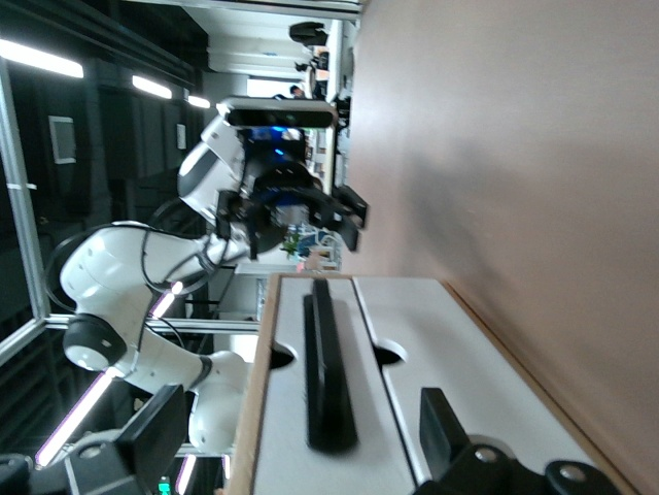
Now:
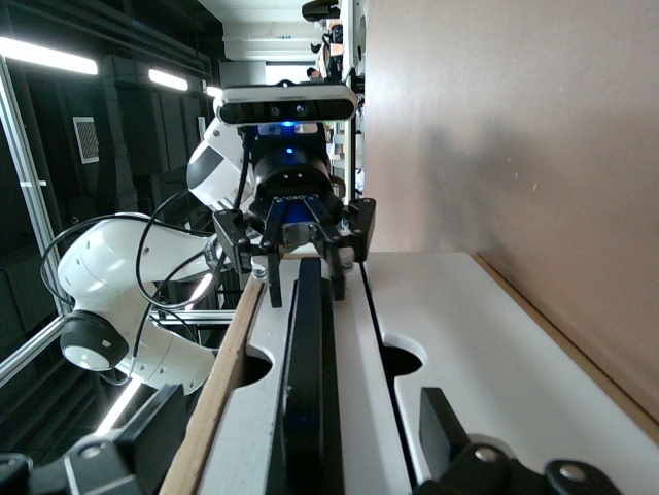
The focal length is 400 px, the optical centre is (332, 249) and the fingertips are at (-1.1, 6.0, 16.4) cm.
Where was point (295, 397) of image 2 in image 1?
[329, 372]
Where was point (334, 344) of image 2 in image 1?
[339, 344]
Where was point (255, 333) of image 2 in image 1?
[278, 332]
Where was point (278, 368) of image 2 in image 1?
[302, 358]
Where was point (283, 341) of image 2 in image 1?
[301, 339]
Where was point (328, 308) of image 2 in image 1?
[332, 316]
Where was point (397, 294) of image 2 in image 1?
[381, 309]
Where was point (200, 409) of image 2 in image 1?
[250, 386]
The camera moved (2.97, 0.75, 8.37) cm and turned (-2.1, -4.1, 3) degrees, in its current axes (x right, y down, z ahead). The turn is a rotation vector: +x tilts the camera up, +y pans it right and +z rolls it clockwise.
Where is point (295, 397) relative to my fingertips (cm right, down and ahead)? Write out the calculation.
In image 1: (329, 372)
Lens distortion: small
Without the rotation = (329, 372) rotated by (2.1, 4.1, -3) degrees = (364, 356)
Shift in x = 364 - 295 = 69 px
Pixels from centre = 364 - 332 = 32 px
Depth = (focal length · move right - pixels from centre · move ahead) / shift = (400 · 2.97 - 32 · 8.37) / 69 = (1188 - 267.84) / 69 = 920.16 / 69 = 13.3 cm
Right of the camera = (x - centre x) · depth / focal length = (295 - 332) · 13.3 / 400 = -1.2 cm
Down from the camera = (y - centre y) · depth / focal length = (397 - 249) · 13.3 / 400 = 4.9 cm
Offset = (right, down, depth) - fingertips = (-1.2, 4.9, 13.3) - (-1.1, 6.0, 16.4) = (-0.1, -1.1, -3.1) cm
Is that point where the fingertips would close? maybe
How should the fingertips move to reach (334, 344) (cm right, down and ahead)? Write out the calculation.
In image 1: (339, 344)
Lens distortion: small
Without the rotation = (339, 344) rotated by (2.1, 4.1, -3) degrees = (372, 328)
Shift in x = 372 - 334 = 38 px
Pixels from centre = 372 - 332 = 40 px
Depth = (focal length · move right - pixels from centre · move ahead) / shift = (400 · 2.97 - 40 · 8.37) / 38 = (1188 - 334.8) / 38 = 853.2 / 38 = 22.5 cm
Right of the camera = (x - centre x) · depth / focal length = (334 - 332) · 22.5 / 400 = 0.1 cm
Down from the camera = (y - centre y) · depth / focal length = (344 - 249) · 22.5 / 400 = 5.3 cm
Offset = (right, down, depth) - fingertips = (0.1, 5.3, 22.5) - (-1.1, 6.0, 16.4) = (1.2, -0.7, 6.1) cm
Is that point where the fingertips would close? no
